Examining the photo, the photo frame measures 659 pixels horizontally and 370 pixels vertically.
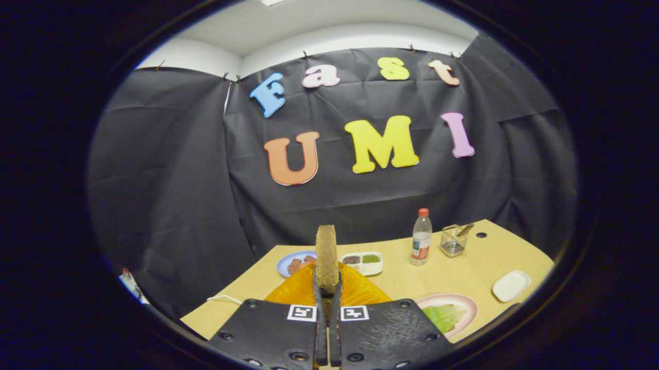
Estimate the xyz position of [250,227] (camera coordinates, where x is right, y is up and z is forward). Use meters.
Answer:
(-0.496, -0.272, 0.865)

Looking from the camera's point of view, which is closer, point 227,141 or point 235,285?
point 235,285

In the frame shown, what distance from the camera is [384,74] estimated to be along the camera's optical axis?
29.02 inches

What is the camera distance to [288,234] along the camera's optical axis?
88.9 cm

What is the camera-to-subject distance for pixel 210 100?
0.652 metres

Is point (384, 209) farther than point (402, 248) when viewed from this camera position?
Yes

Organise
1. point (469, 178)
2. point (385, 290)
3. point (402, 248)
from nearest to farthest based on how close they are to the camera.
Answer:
point (385, 290) → point (402, 248) → point (469, 178)

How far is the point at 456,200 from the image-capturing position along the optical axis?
2.500ft

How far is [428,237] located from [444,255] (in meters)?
0.160

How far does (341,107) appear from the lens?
811 millimetres

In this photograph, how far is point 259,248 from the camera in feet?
2.865

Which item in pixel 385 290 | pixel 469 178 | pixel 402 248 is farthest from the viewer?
pixel 469 178

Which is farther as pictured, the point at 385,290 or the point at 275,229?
the point at 275,229

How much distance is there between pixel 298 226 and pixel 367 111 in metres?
0.817

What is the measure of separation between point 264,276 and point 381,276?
42.0 cm

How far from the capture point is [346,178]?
84.4 cm

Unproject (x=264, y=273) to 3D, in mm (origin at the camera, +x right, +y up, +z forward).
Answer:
(-271, -383, 523)

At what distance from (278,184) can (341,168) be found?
13.85 inches

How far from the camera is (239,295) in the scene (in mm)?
359

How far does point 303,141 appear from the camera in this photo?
0.855 meters

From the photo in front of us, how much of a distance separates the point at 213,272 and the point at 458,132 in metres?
1.605

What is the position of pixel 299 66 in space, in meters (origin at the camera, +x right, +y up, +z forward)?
(-0.235, 0.941, 0.790)

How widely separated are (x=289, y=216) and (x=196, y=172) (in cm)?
57.9
